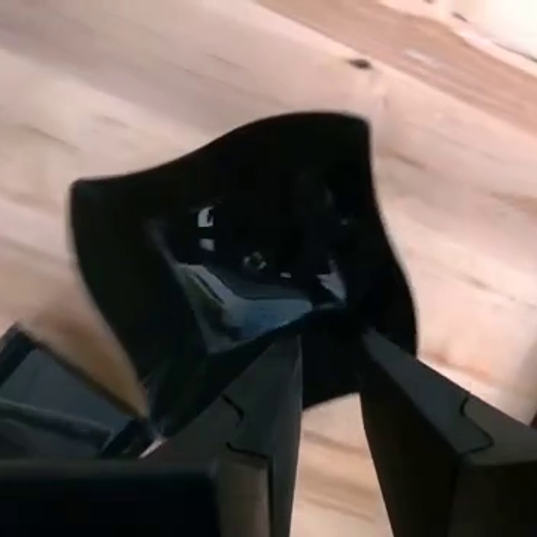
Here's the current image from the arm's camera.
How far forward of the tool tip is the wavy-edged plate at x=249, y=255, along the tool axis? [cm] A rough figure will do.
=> 6 centimetres from the fingertips.
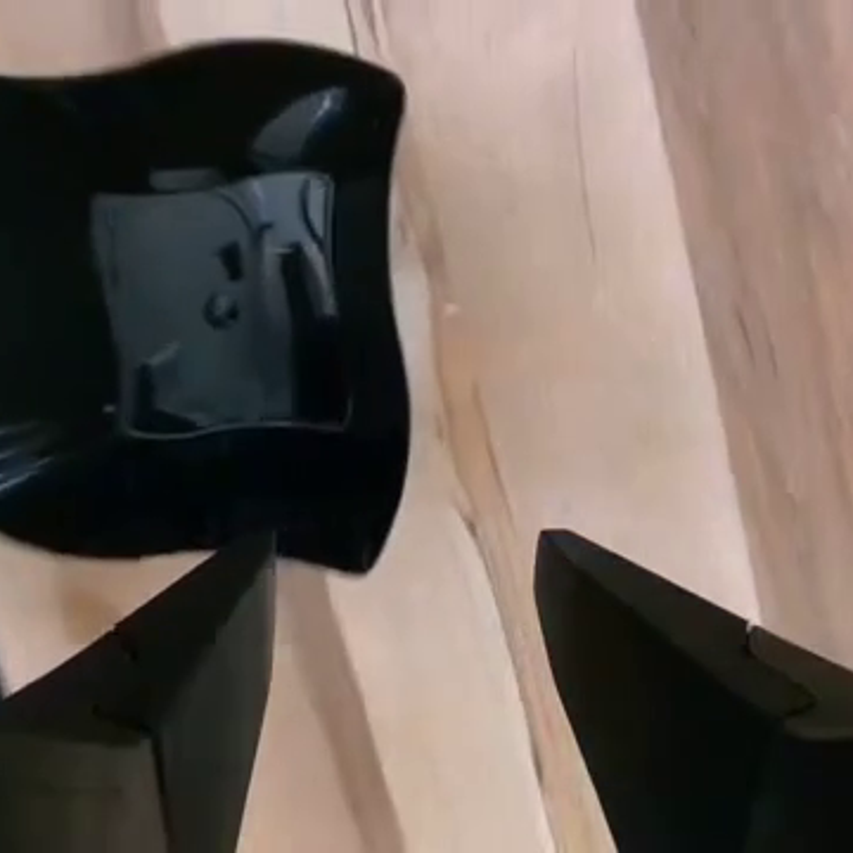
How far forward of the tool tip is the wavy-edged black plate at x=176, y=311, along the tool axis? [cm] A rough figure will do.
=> 4 centimetres from the fingertips.
